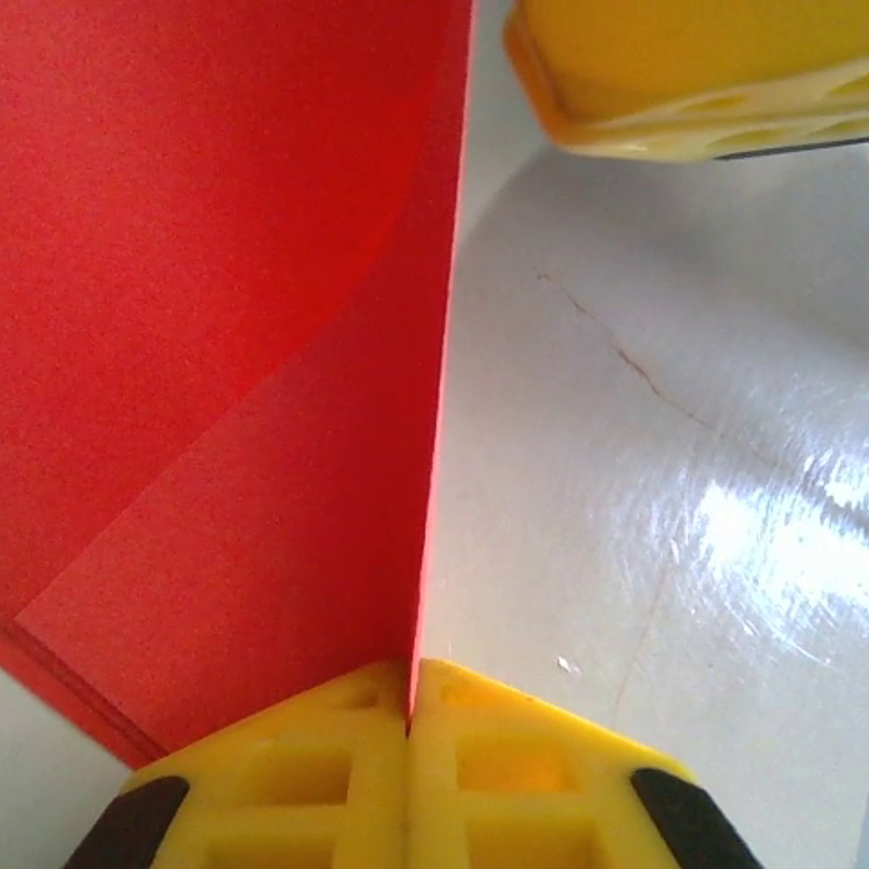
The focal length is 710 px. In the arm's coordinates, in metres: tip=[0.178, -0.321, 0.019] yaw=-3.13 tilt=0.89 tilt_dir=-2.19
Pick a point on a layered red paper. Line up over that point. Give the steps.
Layered red paper: pixel (136, 239)
Where the gripper would land: (383, 693)
Error right in the image ≈ -0.038 m
Error up in the image ≈ 0.056 m
Image right, in the arm's axes = (cos(yaw), sin(yaw)) = (cos(-3.13), sin(-3.13)) = (-1.000, -0.012)
Image up, in the arm's axes = (-sin(yaw), cos(yaw)) = (0.012, -1.000)
Move = error right * image right + error up * image up = -0.038 * (-1.000, -0.012) + 0.056 * (0.012, -1.000) = (0.039, -0.056) m
New position = tip + move = (0.178, -0.321) + (0.039, -0.056) = (0.217, -0.377) m
Distance to move = sqrt(0.039^2 + (-0.056)^2) = 0.068 m
Lined up before moving (within 0.02 m)? 0.068 >= 0.02, so no
